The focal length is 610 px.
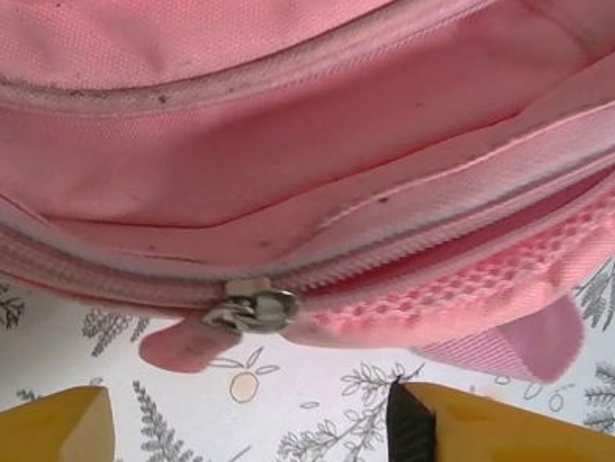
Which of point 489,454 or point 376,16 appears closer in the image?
point 489,454

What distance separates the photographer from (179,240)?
0.10m

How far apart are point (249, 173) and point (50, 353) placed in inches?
3.23

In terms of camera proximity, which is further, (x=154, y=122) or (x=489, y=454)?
(x=154, y=122)

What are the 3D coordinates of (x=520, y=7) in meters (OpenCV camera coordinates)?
(0.037, -0.039, 0.107)

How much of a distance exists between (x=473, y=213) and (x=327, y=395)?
107 millimetres

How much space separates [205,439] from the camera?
0.541 feet

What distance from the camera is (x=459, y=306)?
4.04 inches

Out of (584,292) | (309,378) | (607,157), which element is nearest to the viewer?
(607,157)

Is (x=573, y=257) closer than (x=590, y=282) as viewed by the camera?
Yes

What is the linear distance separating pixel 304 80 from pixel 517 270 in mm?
46

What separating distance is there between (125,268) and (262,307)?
2.2 centimetres

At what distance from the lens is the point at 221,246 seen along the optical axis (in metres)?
0.09

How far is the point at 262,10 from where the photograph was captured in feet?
0.31

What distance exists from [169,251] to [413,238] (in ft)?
0.12

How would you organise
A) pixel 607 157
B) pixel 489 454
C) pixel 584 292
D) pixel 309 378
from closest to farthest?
pixel 489 454
pixel 607 157
pixel 309 378
pixel 584 292

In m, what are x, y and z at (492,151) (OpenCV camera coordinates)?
(0.026, -0.011, 0.089)

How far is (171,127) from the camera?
9.8 cm

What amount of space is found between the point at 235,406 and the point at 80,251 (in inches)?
3.66

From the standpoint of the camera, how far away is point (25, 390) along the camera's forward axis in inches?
5.67

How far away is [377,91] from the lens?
10.4 centimetres

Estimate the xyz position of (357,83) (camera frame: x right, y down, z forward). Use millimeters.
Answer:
(8, -25, 104)

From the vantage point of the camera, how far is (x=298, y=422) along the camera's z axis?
17.9 centimetres
